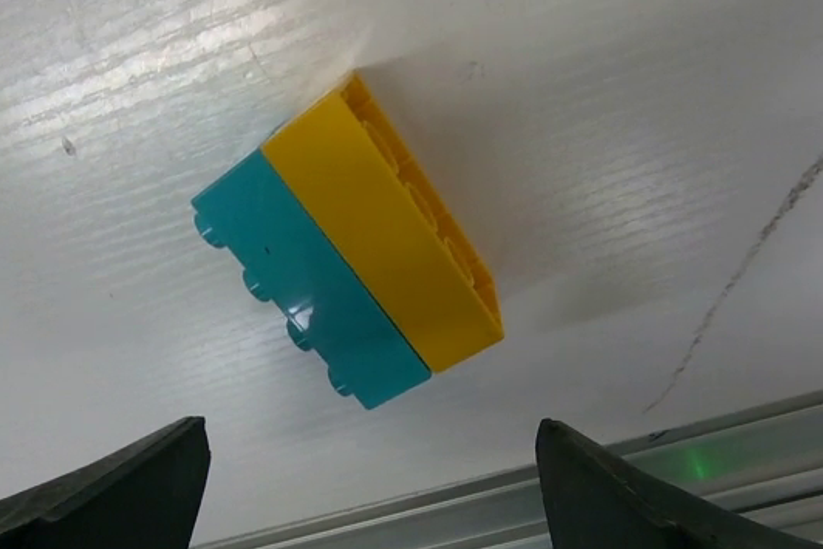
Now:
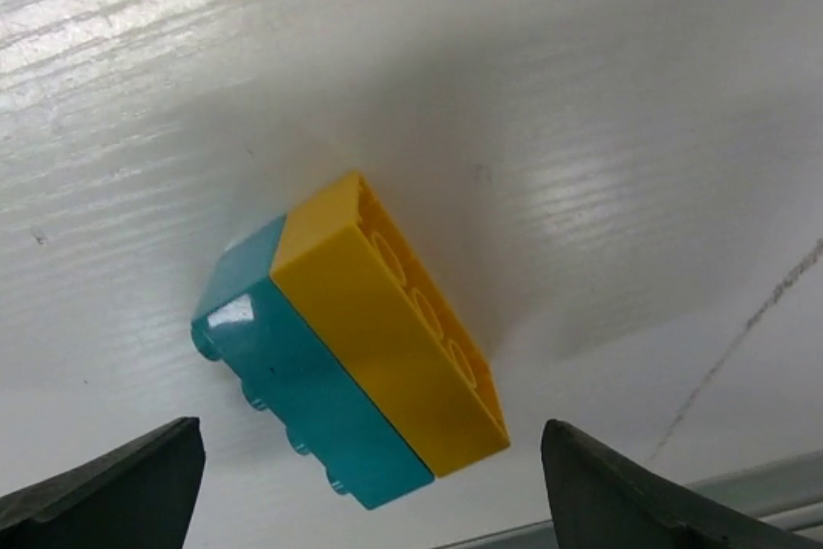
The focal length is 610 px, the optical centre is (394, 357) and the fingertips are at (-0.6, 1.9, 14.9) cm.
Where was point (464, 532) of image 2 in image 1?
[482, 471]
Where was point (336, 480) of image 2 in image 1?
[339, 383]
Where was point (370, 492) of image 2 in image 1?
[370, 391]
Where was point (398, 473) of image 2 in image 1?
[396, 370]
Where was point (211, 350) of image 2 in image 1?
[214, 236]
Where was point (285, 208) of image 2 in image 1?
[290, 116]
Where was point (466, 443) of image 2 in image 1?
[461, 336]
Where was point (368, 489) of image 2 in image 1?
[369, 387]
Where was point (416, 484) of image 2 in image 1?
[415, 381]
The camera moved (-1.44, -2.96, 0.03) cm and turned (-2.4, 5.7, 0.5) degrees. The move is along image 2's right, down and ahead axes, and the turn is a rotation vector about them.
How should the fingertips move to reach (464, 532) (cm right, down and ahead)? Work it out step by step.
Match in image 1: (482, 471)
Lens distortion: small
Corrected for the turn = (482, 471) rotated by (2.4, -5.7, -0.5) degrees = (421, 443)
Parallax in y = 443 - 532 = -89 px
Pixels from centre = 443 - 357 = 86 px
Depth = (focal length * move down - pixels from centre * move ahead) / parallax = (610 * (-2.96) - 86 * 0.03) / (-89) = (-1805.6 - 2.58) / (-89) = -1808.18 / (-89) = 20.3 cm
Right of the camera = (x - centre x) * depth / focal length = (464 - 394) * 20.3 / 610 = 2.3 cm
Down from the camera = (y - centre y) * depth / focal length = (532 - 357) * 20.3 / 610 = 5.8 cm
Offset = (right, down, depth) - fingertips = (2.3, 5.8, 20.3) - (-0.6, 1.9, 14.9) = (2.9, 3.9, 5.4) cm
Between the fingers? no
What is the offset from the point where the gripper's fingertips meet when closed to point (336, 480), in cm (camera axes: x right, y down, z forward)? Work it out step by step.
Match in image 1: (339, 383)
Lens distortion: small
Corrected for the turn = (339, 383) rotated by (2.4, -5.7, -0.5) degrees = (277, 358)
Parallax in y = 358 - 480 = -122 px
Pixels from centre = 358 - 357 = 1 px
Depth = (focal length * move down - pixels from centre * move ahead) / parallax = (610 * (-2.96) - 1 * 0.03) / (-122) = (-1805.6 - 0.03) / (-122) = -1805.63 / (-122) = 14.8 cm
Right of the camera = (x - centre x) * depth / focal length = (336 - 394) * 14.8 / 610 = -1.4 cm
Down from the camera = (y - centre y) * depth / focal length = (480 - 357) * 14.8 / 610 = 3.0 cm
Offset = (right, down, depth) - fingertips = (-1.4, 3.0, 14.8) - (-0.6, 1.9, 14.9) = (-0.8, 1.1, -0.1) cm
Between the fingers? yes
